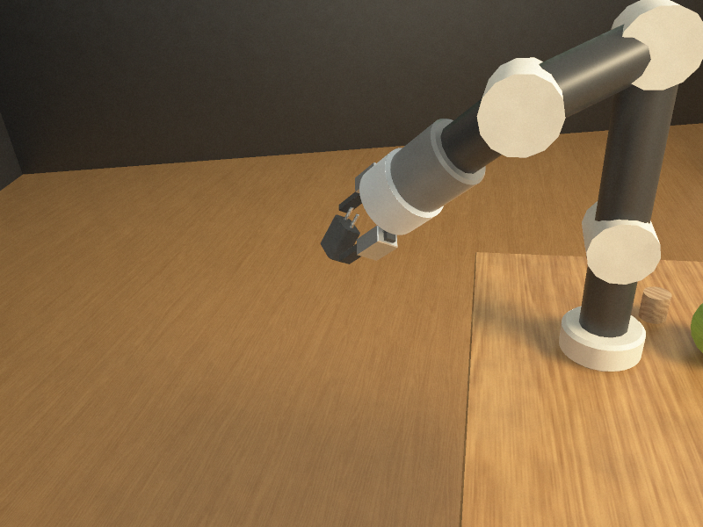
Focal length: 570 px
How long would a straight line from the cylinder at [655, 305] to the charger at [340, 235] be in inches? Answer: Around 14.9 in.
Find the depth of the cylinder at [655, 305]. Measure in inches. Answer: Around 26.3 in.
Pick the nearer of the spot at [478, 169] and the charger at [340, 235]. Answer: The spot at [478, 169].
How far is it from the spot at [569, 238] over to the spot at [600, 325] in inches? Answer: Around 89.1 in.
